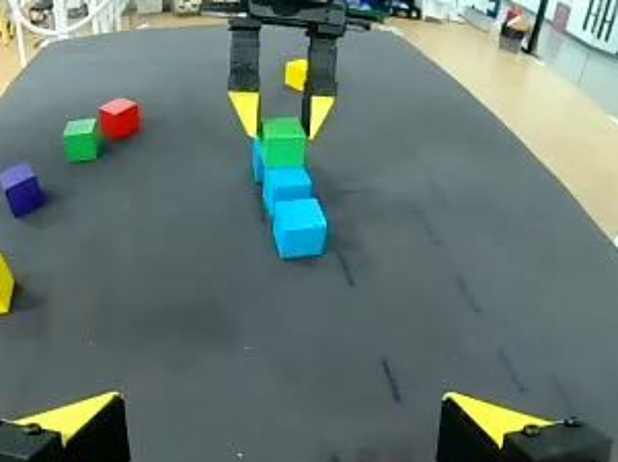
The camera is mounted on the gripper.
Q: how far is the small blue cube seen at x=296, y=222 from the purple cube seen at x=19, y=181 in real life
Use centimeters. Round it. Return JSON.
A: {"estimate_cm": 23}
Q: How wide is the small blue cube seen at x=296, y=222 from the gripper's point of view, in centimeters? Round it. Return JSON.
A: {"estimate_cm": 3}
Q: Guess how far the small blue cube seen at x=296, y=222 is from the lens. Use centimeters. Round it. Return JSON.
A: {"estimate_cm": 29}
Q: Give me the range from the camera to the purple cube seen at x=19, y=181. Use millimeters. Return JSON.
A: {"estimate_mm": 297}
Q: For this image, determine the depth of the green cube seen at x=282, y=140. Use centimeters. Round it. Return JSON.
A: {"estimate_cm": 32}
